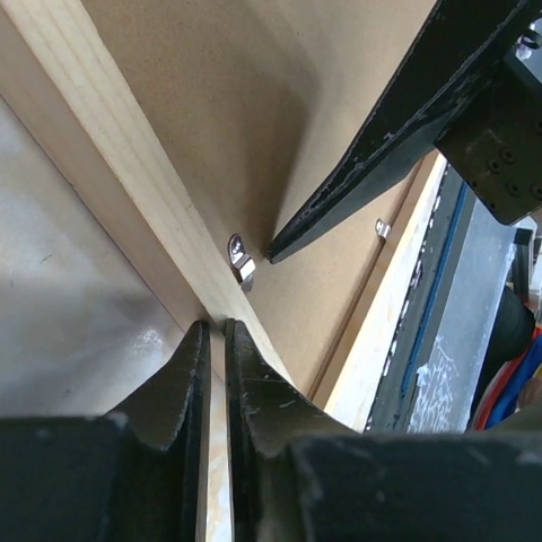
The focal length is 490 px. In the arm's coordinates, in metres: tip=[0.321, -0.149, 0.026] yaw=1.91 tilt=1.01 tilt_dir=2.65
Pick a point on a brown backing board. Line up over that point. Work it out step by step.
Brown backing board: at (258, 73)
Spot straight below the gripper: (178, 321)
Error right in the picture ≈ 0.028 m
Error up in the picture ≈ 0.078 m
Picture right, in the arm's axes = (cos(yaw), sin(yaw)) = (cos(1.91), sin(1.91)) = (-0.333, 0.943)
Picture up, in the arm's axes = (-sin(yaw), cos(yaw)) = (-0.943, -0.333)
Move = error right × picture right + error up × picture up = 0.028 × (-0.333, 0.943) + 0.078 × (-0.943, -0.333) = (-0.083, 0.000) m
New position = tip + move = (0.321, -0.149) + (-0.083, 0.000) = (0.238, -0.149) m
Distance to move = √((-0.083)² + 0.000²) = 0.083 m
Lined up before moving (within 0.02 m)? 0.083 ≥ 0.02, so no
